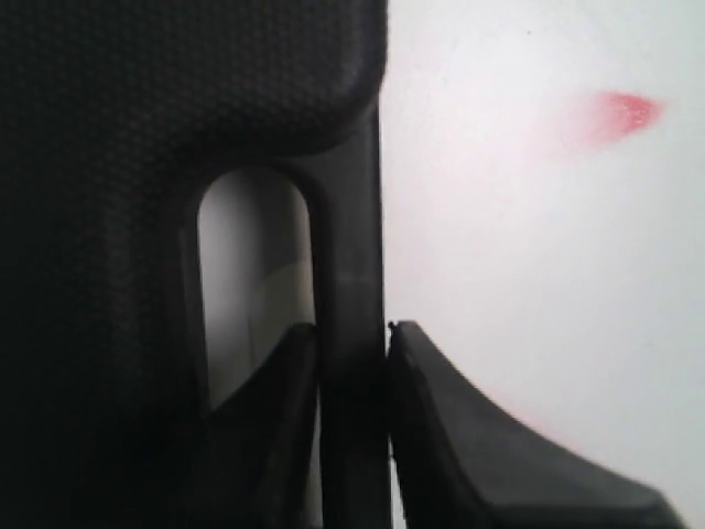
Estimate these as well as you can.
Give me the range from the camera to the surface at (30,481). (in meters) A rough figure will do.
0.08 m, roughly.
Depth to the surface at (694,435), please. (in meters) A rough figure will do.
Approximately 0.17 m.
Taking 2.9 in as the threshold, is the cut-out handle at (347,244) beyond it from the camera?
Yes.
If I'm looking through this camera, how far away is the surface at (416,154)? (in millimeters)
It's about 140 mm away.
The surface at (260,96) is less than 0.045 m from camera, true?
No.
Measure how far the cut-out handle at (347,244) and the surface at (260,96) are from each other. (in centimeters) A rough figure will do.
Around 3 cm, point to point.
